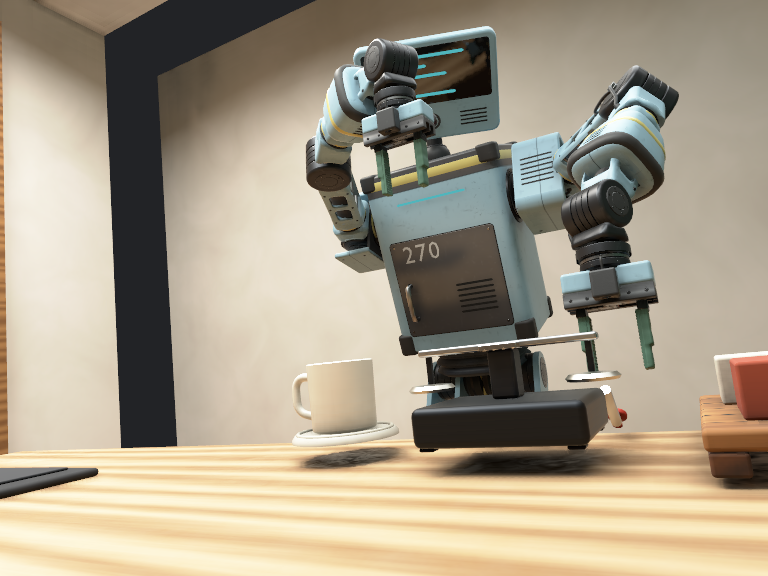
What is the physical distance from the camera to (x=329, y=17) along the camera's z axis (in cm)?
303.5

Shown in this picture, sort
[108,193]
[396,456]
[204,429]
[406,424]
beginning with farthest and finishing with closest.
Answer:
[204,429], [108,193], [406,424], [396,456]

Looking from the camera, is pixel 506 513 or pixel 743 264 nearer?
pixel 506 513

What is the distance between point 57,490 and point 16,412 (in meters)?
2.15

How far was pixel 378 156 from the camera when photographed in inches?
36.75

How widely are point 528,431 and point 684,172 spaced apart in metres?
2.03

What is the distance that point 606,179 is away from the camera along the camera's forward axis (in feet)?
2.46

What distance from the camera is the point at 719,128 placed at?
2.12 metres

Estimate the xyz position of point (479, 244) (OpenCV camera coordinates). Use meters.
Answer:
(0.216, -0.098, 1.282)

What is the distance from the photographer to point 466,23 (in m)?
2.65

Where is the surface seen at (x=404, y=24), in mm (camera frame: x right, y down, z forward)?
(102, -1307, 2809)

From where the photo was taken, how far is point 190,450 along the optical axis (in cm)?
96.8

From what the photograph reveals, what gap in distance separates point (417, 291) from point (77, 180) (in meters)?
2.29

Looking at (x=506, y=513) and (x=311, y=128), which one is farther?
(x=311, y=128)

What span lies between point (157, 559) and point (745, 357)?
1.629 feet

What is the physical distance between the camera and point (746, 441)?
0.40 meters

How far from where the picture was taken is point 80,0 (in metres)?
2.85

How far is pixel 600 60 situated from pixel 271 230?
1.82m

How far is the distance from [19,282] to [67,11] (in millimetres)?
1451

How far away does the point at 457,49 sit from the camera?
1.22 meters

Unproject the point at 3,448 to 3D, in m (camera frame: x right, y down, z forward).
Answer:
(-1.532, 0.646, 2.280)

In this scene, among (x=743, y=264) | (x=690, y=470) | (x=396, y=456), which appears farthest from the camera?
(x=743, y=264)
